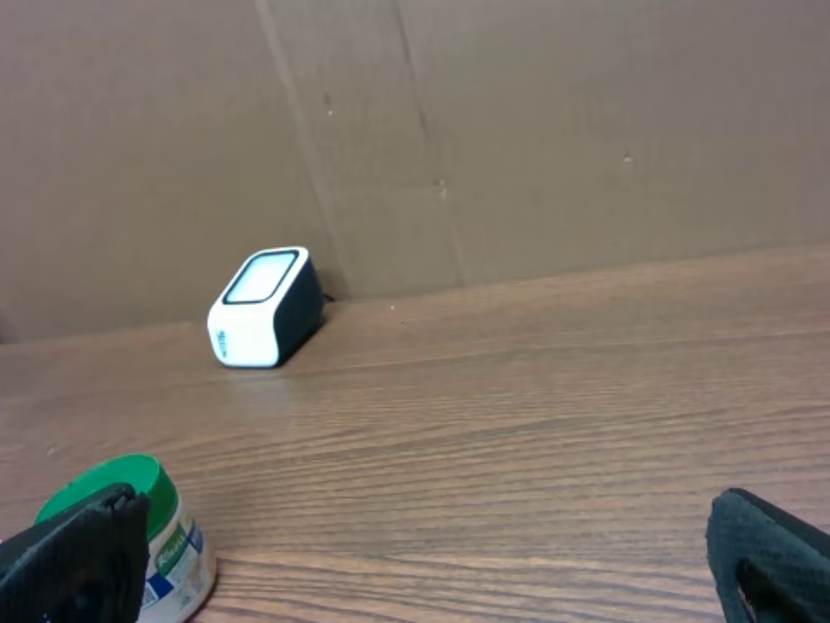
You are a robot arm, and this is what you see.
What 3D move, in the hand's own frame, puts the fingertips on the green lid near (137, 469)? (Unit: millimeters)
left by 172, down by 141 and forward by 175
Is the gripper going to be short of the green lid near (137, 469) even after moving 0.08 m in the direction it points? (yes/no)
Yes
